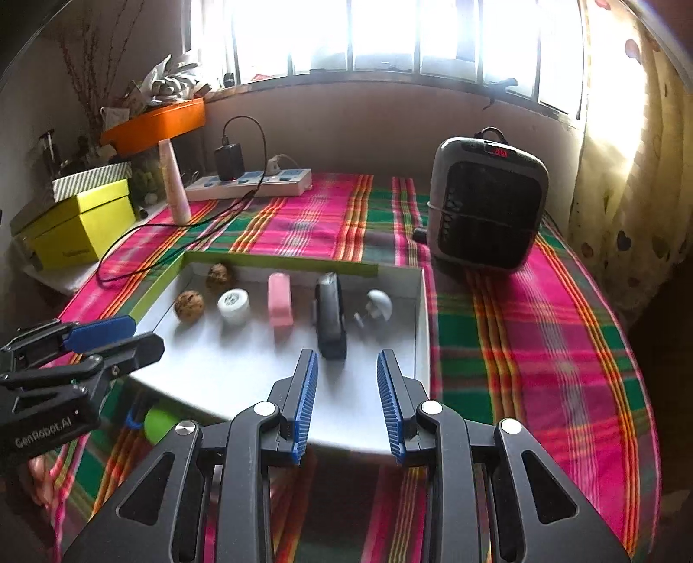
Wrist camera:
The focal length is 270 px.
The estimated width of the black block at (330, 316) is 2.1 cm.
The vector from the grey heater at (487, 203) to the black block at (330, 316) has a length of 17.2 cm.
